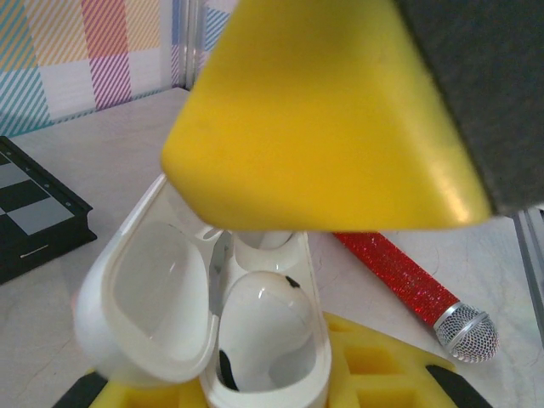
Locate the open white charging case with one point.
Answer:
[144, 297]

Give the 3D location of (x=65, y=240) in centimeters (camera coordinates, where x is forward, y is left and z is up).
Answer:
(31.8, 19.5, -3.5)

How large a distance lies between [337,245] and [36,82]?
50.1 cm

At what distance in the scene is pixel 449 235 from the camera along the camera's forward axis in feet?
1.574

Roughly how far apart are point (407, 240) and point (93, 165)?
440 millimetres

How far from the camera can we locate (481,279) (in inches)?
16.44

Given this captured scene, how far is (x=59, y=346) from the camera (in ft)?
0.843

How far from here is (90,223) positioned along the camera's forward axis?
36.6 cm

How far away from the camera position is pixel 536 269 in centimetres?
45.6

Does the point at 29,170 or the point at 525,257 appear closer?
the point at 29,170

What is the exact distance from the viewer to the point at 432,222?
3.3 cm

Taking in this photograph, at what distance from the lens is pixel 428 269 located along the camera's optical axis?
0.412 metres

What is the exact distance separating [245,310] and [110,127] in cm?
56.7

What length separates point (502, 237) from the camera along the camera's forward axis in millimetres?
506

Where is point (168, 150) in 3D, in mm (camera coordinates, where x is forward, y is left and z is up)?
(45, 13, 7)

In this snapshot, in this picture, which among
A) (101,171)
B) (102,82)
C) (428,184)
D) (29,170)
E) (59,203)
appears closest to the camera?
(428,184)

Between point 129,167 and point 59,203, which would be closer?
point 59,203

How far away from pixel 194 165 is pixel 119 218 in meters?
0.376
